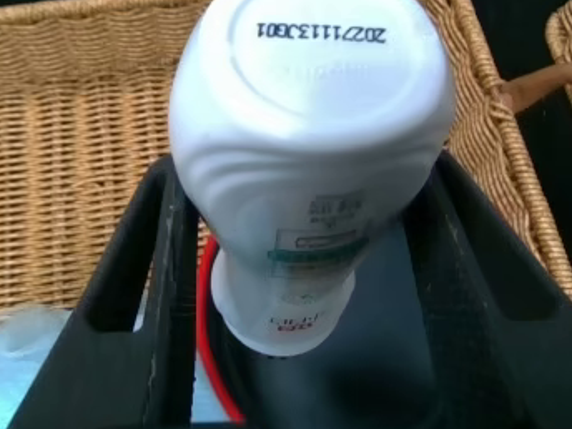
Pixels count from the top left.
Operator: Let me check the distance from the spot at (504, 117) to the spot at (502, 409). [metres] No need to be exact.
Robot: 0.23 meters.
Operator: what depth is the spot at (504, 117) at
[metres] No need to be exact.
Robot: 0.27 meters.
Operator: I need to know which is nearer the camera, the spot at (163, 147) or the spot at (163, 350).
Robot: The spot at (163, 350).
